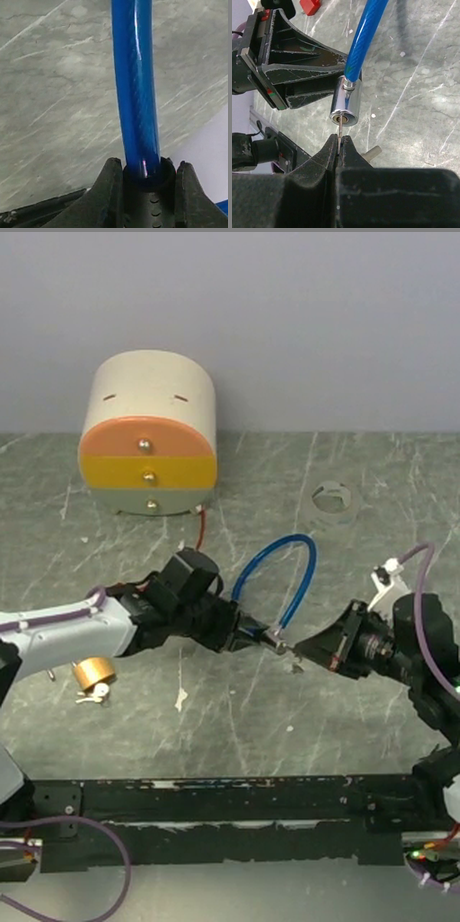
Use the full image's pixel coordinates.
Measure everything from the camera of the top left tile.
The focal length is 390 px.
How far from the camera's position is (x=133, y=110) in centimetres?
11.9

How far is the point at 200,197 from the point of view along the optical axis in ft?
0.330

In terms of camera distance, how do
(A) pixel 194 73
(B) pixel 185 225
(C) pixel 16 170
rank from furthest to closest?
(A) pixel 194 73 > (C) pixel 16 170 > (B) pixel 185 225

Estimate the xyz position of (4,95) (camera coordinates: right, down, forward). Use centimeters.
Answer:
(-5.6, -0.9, 21.3)

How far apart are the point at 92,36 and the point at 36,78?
0.124ft

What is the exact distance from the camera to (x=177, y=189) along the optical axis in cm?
11.0

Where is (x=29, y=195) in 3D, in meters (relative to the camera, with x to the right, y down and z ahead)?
(-0.075, 0.073, 0.362)

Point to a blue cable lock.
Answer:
[137, 40]

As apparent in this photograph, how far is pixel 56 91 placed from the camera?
0.790 ft

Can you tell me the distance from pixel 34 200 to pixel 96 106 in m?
0.141

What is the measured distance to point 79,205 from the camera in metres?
0.099

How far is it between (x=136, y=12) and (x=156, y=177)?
55 mm

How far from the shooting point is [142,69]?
114 mm

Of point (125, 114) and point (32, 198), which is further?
point (32, 198)

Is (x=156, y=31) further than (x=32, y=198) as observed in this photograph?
No

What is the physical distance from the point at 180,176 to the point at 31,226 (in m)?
0.318

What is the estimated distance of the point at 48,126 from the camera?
0.273 m

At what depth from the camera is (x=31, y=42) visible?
189mm
